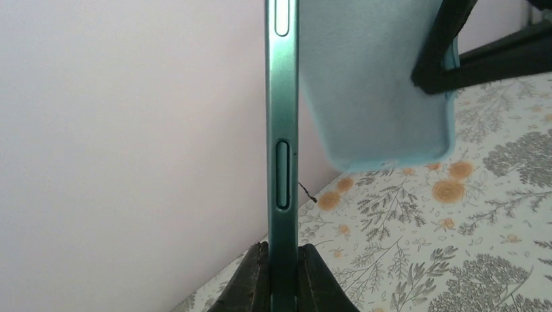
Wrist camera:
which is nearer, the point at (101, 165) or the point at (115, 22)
the point at (115, 22)
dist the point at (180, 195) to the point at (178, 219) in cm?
4.4 centimetres
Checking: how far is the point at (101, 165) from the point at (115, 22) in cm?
17.6 centimetres
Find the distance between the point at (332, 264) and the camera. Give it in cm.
41.8 centimetres
